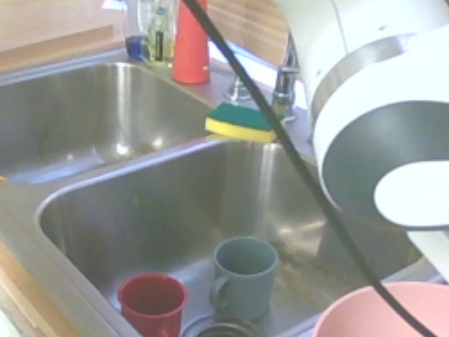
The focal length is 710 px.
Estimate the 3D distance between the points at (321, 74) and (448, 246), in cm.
19.0
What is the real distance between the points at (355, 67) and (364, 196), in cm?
6.6
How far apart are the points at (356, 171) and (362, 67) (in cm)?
5.4
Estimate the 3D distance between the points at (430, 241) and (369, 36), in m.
0.208
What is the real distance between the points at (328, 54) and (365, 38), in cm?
2.4
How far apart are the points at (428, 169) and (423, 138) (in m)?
0.016
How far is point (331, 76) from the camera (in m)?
0.373
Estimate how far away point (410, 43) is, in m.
0.352
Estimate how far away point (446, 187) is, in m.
0.346
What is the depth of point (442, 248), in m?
0.515
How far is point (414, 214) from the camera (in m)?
0.362
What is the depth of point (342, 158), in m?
0.352
